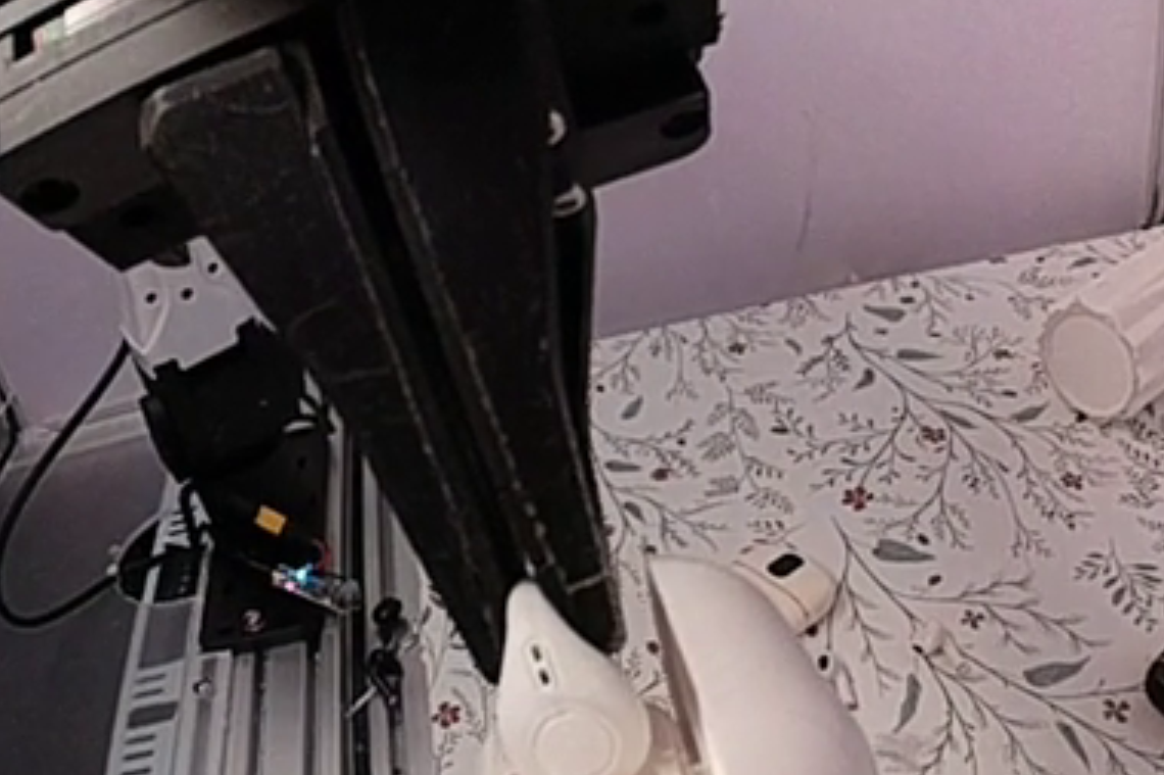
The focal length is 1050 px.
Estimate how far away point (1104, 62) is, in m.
0.778
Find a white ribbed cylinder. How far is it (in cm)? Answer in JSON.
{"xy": [1162, 307], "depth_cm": 55.9}
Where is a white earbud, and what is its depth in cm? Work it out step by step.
Position in the image: (571, 712)
Endpoints: (507, 751), (602, 656)
Size in the image = sqrt((602 - 507)^2 + (751 - 656)^2) = 134 px
Physical size: about 1.4 cm
Depth = focal length * physical size / size in the image = 1050 * 1.4 / 134 = 11.0 cm
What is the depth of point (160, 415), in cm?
50.7
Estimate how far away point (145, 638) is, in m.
0.550
